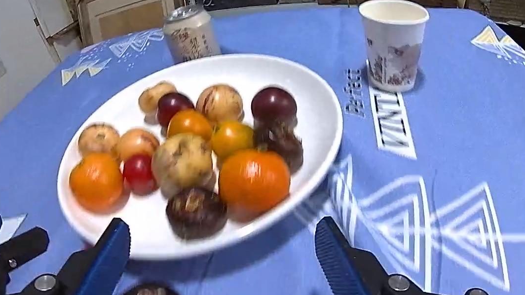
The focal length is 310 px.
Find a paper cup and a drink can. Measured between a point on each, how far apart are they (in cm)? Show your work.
Paper cup: at (393, 23), depth: about 22.9 cm
Drink can: at (187, 29), depth: about 34.7 cm
Gap in the image plane: about 19.9 cm
Depth gap = 34.7 - 22.9 = 11.8 cm
Total distance = sqrt(gap in the image plane^2 + depth gap^2) = sqrt(19.9^2 + 11.8^2) = 23.1 cm
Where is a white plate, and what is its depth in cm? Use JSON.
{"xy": [319, 128], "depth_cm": 23.9}
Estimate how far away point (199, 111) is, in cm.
28.0
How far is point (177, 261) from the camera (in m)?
0.201
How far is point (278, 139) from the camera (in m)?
0.210
